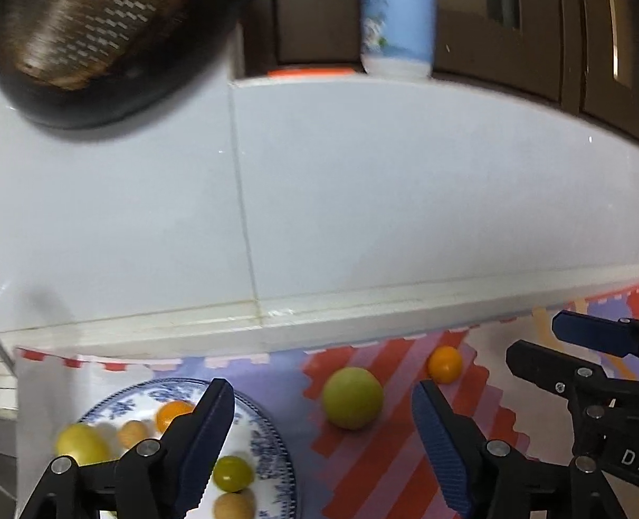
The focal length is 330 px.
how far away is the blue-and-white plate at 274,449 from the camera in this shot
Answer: It's about 8.1in away.
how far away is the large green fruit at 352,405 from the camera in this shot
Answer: It's about 8.6in away.
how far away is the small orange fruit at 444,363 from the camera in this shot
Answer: It's about 10.2in away.
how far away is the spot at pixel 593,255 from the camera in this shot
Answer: It's about 12.8in away.
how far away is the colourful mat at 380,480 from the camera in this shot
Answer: It's about 7.5in away.
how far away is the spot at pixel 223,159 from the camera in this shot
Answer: It's about 8.7in away.
